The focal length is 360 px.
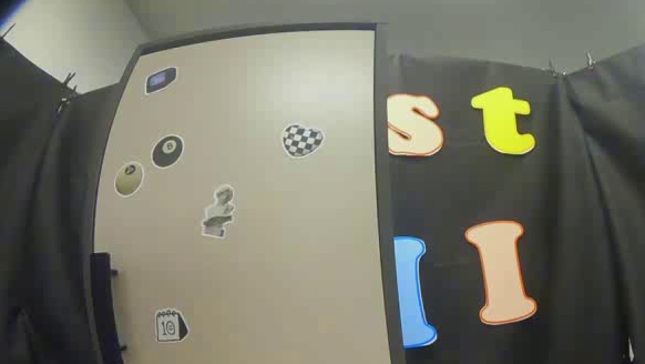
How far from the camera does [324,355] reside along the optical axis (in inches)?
13.58

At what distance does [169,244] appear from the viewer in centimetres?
39.2

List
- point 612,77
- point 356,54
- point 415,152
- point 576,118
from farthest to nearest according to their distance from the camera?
1. point 415,152
2. point 576,118
3. point 612,77
4. point 356,54

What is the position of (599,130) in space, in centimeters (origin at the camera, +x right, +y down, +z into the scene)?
(73.4, -21.4, 76.6)

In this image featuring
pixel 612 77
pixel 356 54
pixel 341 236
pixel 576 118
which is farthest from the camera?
pixel 576 118

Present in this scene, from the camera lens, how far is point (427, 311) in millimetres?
962

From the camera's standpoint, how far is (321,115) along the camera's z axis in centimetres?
43.3

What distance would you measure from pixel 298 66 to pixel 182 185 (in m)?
0.222

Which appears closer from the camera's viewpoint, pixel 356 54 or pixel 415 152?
pixel 356 54

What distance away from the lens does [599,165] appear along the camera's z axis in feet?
2.437

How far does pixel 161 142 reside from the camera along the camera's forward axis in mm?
435

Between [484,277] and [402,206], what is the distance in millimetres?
363

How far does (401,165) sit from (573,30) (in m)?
1.114

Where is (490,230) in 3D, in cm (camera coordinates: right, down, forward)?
(51.3, 15.9, 98.9)

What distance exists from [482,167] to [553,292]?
1.705 feet

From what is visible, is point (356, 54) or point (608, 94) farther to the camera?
point (608, 94)

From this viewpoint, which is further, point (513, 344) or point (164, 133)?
point (513, 344)

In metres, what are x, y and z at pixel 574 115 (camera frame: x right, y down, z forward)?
(0.732, -0.278, 0.877)

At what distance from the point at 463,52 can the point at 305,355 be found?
4.805 feet

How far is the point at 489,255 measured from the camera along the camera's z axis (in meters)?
0.962

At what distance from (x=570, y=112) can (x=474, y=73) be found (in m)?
0.432

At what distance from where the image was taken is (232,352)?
13.83 inches

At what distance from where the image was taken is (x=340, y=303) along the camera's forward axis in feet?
1.187
